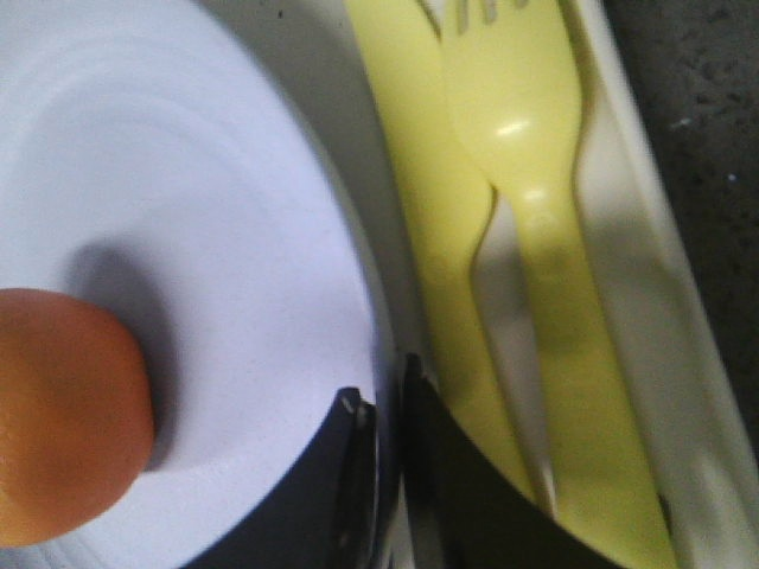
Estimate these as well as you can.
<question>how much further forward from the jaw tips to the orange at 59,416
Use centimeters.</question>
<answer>2.4</answer>
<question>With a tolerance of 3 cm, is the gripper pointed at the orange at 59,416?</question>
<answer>Nope.</answer>
